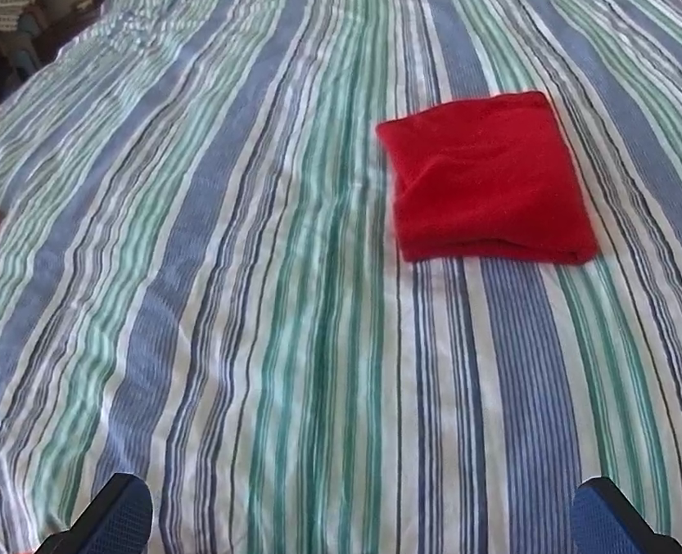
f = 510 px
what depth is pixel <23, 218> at It's roughly 0.616 m from the lens.
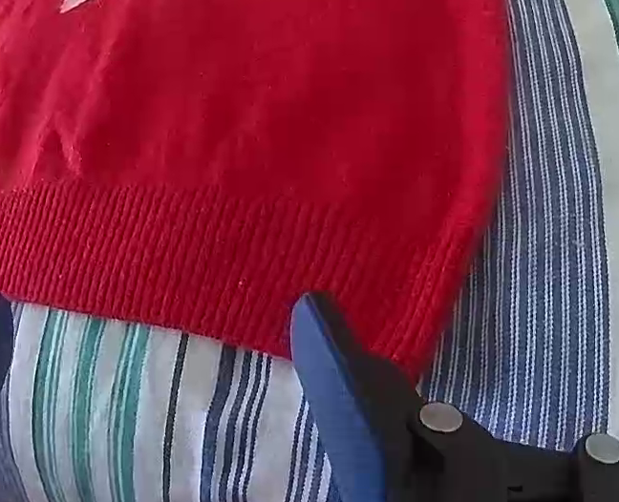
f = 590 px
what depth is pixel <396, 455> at It's roughly 0.081 m from the lens.
